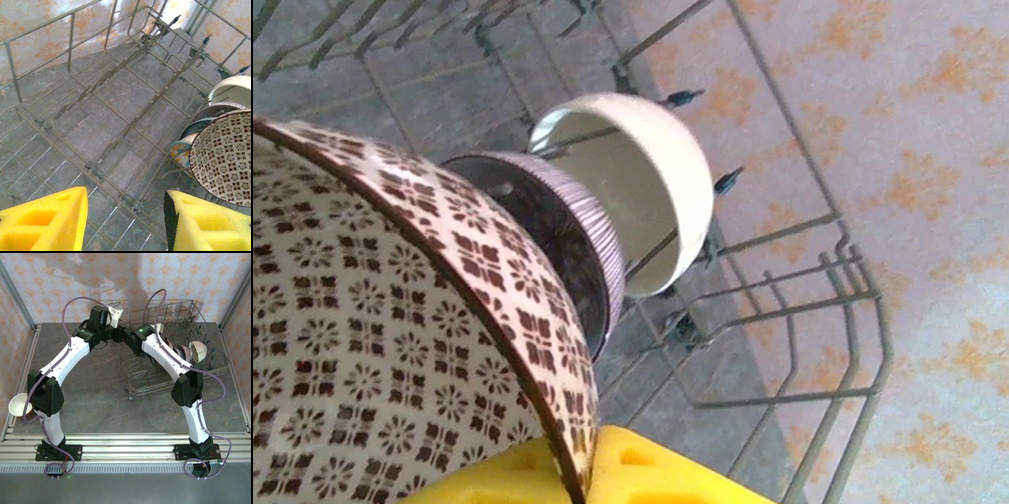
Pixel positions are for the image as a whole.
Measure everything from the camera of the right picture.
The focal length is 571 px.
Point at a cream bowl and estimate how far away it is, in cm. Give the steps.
Pixel: (639, 179)
Opposite edges: (580, 98), (691, 262)
Span in pixels = √((691 - 580)² + (262 - 98)²) = 198 px
Physical span ≈ 10.0 cm
Depth = focal length · physical span / span in pixels = 571 · 10.0 / 198 = 28.8 cm
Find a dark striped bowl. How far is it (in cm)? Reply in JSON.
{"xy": [559, 245], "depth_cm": 22.8}
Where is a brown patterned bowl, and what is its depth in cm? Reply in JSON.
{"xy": [319, 354], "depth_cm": 14.8}
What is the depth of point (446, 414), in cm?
14.6
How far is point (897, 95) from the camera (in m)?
0.45
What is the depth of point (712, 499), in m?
0.07
